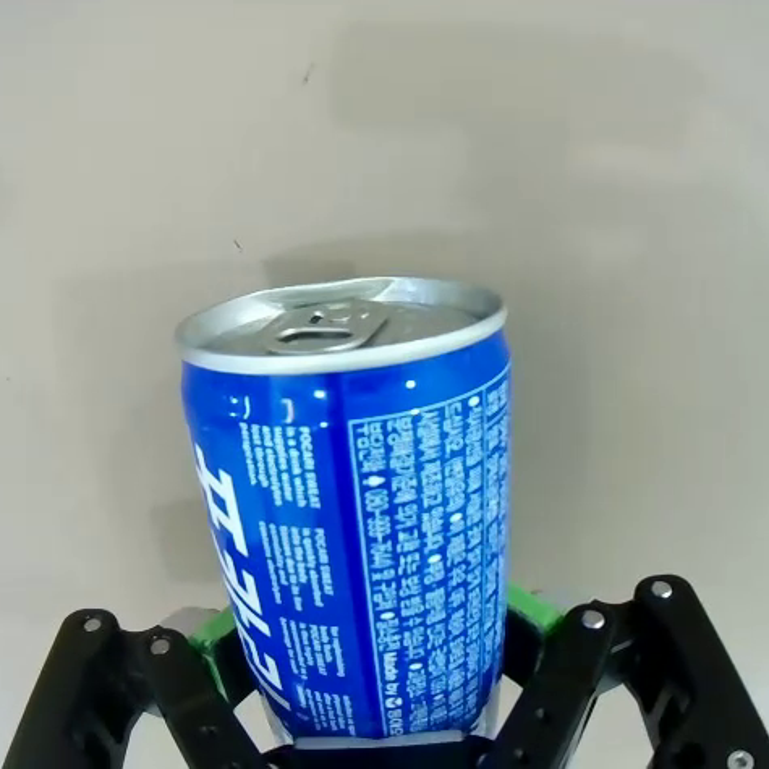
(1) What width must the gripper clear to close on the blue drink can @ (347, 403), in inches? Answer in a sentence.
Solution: A gripper closing on the blue drink can @ (347, 403) needs an opening of about 2 inches.
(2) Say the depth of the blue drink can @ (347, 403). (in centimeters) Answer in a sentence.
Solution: Looking through the camera, the blue drink can @ (347, 403) is about 7 centimeters away.
